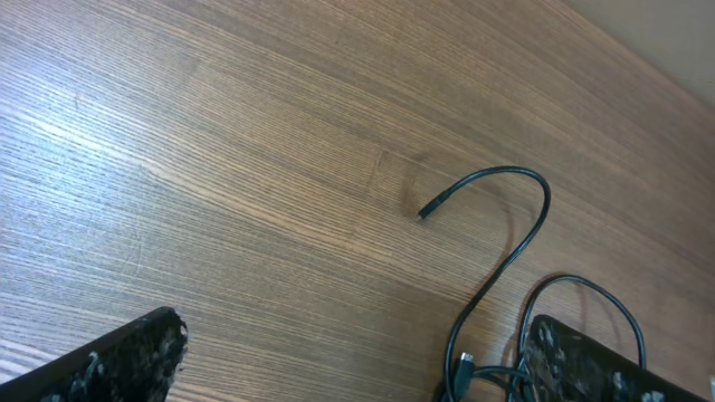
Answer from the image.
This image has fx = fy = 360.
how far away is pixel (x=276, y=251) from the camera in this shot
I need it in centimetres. 27.6
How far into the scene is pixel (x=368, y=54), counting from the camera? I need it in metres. 0.330
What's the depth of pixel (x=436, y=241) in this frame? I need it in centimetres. 32.4
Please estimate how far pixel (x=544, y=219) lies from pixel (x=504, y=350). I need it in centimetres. 13.6
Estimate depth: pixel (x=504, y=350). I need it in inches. 13.1
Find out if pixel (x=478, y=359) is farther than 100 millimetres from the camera Yes.
